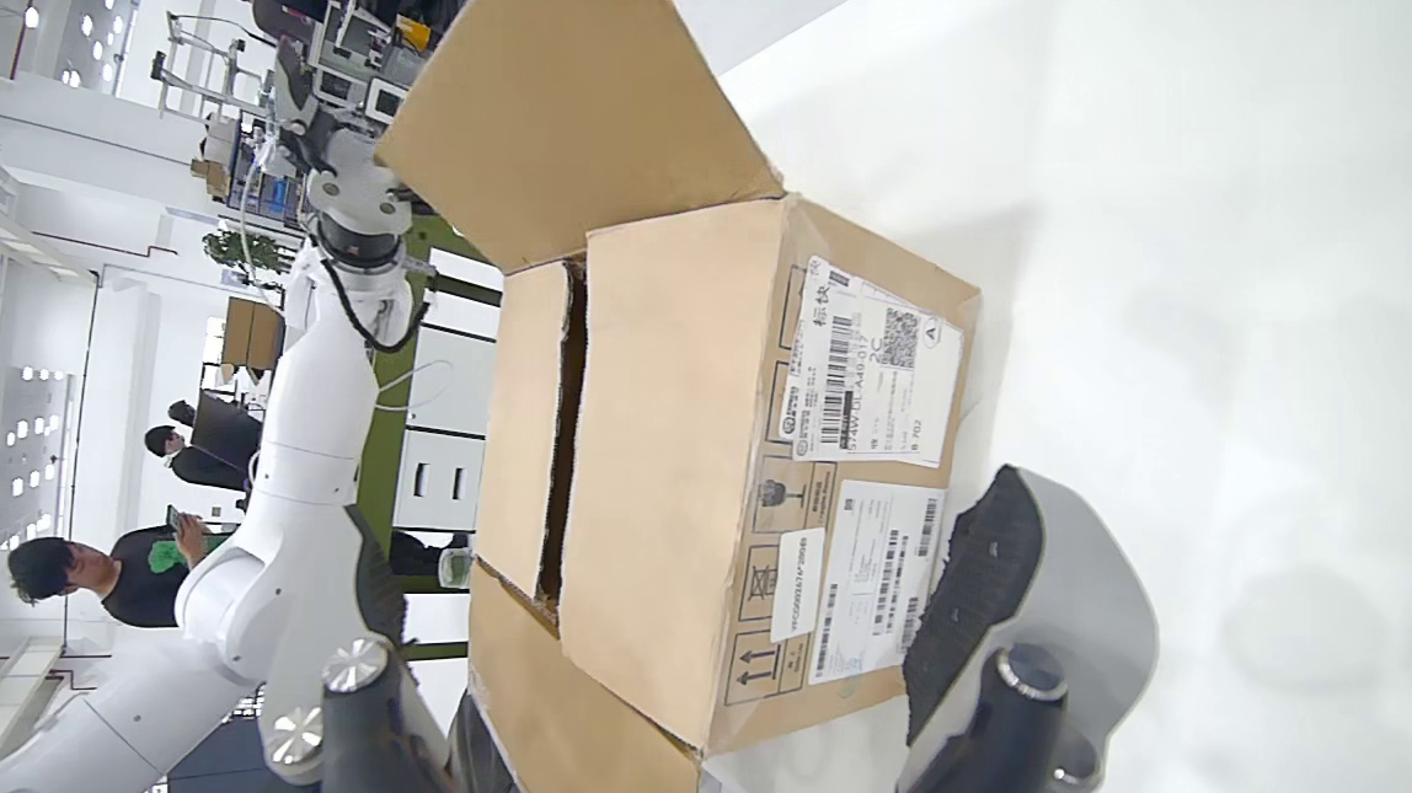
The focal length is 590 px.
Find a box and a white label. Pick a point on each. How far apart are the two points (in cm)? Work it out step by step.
Box: pixel (727, 378), depth ≈ 23.9 cm
White label: pixel (886, 526), depth ≈ 29.3 cm
Difference in the image plane ≈ 10.7 cm
Depth difference = 29.3 - 23.9 = 5.4 cm
Straight-line distance = sqrt(difference in the image plane^2 + depth difference^2) = sqrt(10.7^2 + 5.4^2) = 12.0 cm
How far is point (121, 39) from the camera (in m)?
4.441
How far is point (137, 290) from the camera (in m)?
5.119
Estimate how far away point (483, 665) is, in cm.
44.7
